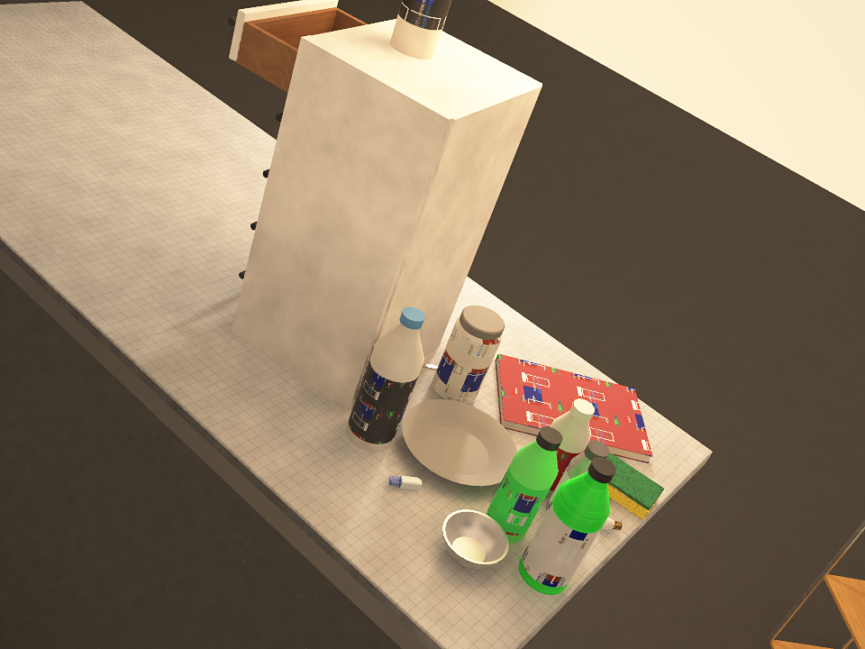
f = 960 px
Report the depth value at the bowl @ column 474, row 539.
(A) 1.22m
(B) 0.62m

A

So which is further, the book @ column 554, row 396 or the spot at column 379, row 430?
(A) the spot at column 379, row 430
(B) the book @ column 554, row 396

B

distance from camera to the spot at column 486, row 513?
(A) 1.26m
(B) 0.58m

A

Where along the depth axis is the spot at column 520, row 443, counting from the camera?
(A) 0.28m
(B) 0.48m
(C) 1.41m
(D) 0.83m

C

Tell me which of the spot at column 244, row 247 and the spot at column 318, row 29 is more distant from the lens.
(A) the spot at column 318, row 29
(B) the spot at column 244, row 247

B

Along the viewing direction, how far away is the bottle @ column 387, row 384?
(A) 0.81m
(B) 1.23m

B

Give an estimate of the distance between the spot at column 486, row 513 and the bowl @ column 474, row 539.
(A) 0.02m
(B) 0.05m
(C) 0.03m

B

